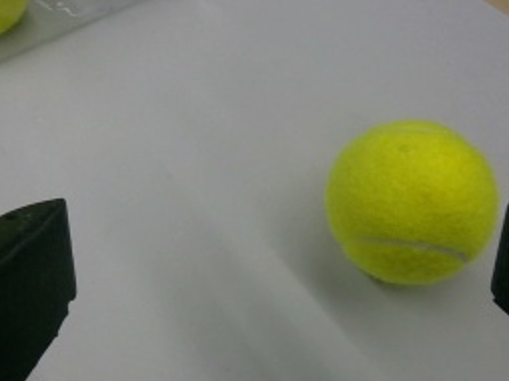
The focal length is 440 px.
The ball at [411, 201] measures 6.1cm across.
The scene depth at the ball at [411, 201] is 14.8cm.
